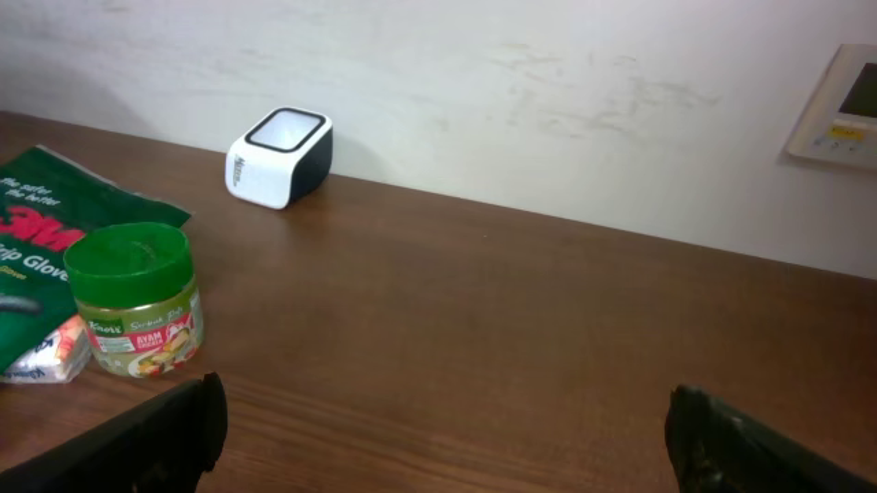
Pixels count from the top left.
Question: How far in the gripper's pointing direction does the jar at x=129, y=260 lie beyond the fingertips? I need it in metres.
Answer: Approx. 0.165 m.

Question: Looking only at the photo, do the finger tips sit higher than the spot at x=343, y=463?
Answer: Yes.

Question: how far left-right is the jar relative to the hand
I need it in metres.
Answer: 0.186 m left to line up with the jar.

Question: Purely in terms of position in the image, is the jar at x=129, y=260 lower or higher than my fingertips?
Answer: In the image, the jar at x=129, y=260 appears higher than the fingertips.

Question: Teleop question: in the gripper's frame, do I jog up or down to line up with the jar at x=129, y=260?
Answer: Move the gripper down.

